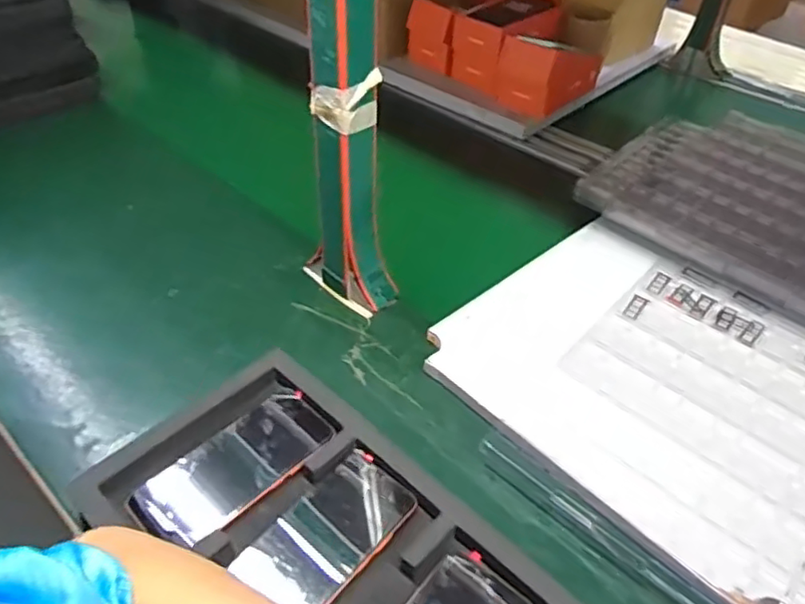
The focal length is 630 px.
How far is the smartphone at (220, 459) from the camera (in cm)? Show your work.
Edge pixels: (147, 528), (315, 411)
True size across the view ~ 17.9 cm
Apparent size = sqrt((315 - 147)**2 + (528 - 411)**2) = 205 px
Depth = focal length * true size / apparent size = 630 * 17.9 / 205 = 55.0 cm
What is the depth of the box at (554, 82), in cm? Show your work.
Edge pixels: (498, 60), (595, 86)
True size across the view ~ 17.2 cm
Apparent size = sqrt((595 - 498)**2 + (86 - 60)**2) = 100 px
Depth = focal length * true size / apparent size = 630 * 17.2 / 100 = 108.4 cm
